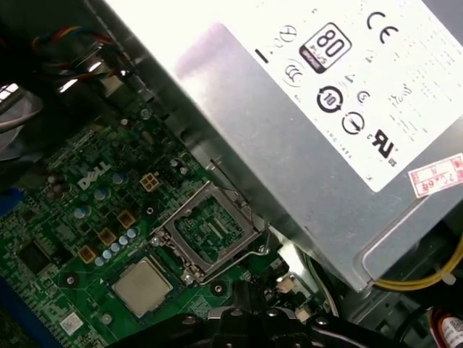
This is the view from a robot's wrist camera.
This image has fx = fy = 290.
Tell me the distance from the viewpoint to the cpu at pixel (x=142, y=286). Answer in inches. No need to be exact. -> 8 in
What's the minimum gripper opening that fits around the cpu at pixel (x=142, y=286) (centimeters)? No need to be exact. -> 3 cm
